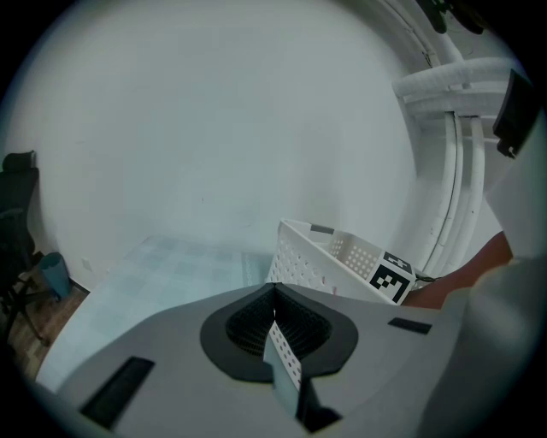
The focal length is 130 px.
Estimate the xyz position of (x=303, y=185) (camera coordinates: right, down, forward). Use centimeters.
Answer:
(9.9, -11.4, 41.7)

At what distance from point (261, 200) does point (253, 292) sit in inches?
13.47

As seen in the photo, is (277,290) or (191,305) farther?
(277,290)

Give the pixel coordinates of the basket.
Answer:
(325, 256)

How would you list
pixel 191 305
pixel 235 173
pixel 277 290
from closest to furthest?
pixel 191 305, pixel 277 290, pixel 235 173

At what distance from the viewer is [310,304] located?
0.227 ft

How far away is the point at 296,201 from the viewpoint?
0.43 meters

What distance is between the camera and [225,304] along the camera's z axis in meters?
0.07

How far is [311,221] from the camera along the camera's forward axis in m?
0.47

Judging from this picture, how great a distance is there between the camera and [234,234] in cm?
42.5

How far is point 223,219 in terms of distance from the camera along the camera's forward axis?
0.40m

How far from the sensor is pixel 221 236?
419 mm

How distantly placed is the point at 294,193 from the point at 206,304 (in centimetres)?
39.6

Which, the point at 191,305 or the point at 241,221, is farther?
the point at 241,221

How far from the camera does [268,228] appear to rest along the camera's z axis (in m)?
0.44

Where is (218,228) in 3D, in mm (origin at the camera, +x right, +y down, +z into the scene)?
(-185, 32, 409)

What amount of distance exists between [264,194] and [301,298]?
1.154 ft

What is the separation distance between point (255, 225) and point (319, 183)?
0.27 m
